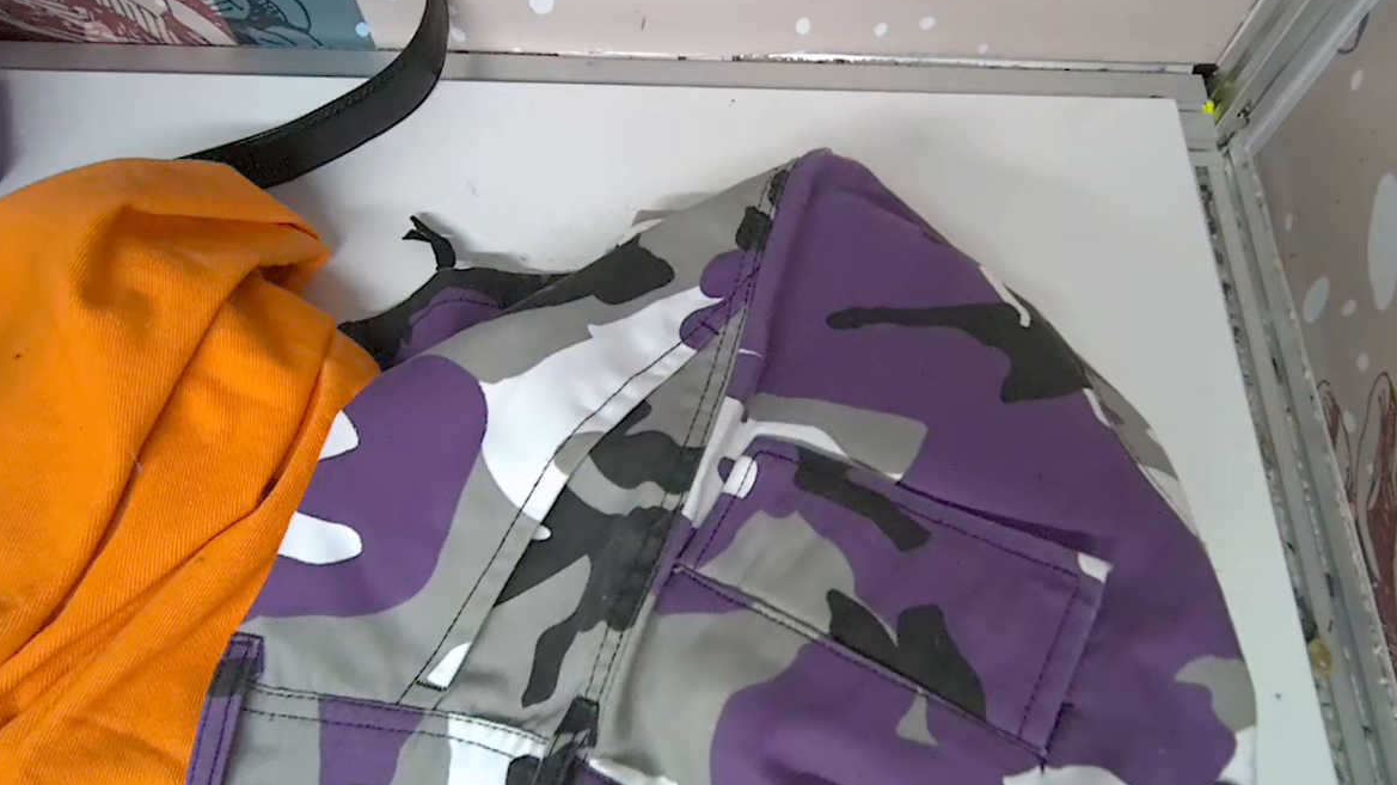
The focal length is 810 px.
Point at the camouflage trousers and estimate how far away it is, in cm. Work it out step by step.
Pixel: (887, 528)
Edges: (245, 623), (1229, 623)
Span in the image = 1229 - 245 = 984 px
Physical span ≈ 32.6 cm
Distance = focal length × physical span / span in the image = 810 × 32.6 / 984 = 26.8 cm
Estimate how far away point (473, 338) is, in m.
0.30
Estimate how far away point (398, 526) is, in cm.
28.3
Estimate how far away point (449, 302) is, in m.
0.39
